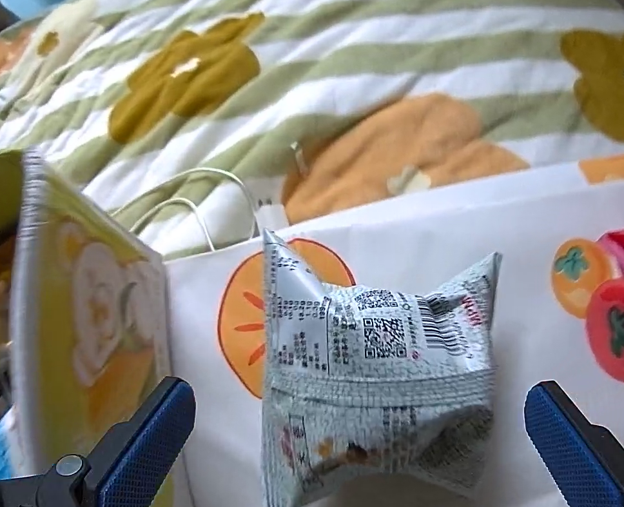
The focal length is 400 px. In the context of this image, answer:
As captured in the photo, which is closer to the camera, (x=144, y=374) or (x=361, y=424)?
(x=361, y=424)

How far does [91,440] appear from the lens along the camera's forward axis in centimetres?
11.4

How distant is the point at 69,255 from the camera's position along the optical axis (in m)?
0.13

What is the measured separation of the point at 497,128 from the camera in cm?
45.2

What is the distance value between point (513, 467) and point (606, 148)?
0.45 meters

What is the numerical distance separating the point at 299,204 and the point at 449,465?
35.6cm

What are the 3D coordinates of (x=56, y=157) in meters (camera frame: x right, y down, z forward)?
(-0.460, -0.174, 0.585)

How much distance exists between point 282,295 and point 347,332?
0.03 meters

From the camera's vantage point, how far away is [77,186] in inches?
21.15

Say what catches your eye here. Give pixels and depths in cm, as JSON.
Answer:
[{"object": "flower-patterned quilt", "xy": [361, 37], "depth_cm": 54.7}]

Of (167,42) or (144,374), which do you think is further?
(167,42)

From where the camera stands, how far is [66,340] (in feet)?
0.38

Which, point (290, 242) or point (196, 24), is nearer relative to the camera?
point (290, 242)

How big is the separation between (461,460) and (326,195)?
1.180ft

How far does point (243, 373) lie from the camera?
205 mm

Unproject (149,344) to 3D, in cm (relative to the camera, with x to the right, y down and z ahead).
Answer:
(-8.4, 4.5, 18.7)

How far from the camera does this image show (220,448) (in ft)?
0.63

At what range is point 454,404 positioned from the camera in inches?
4.56
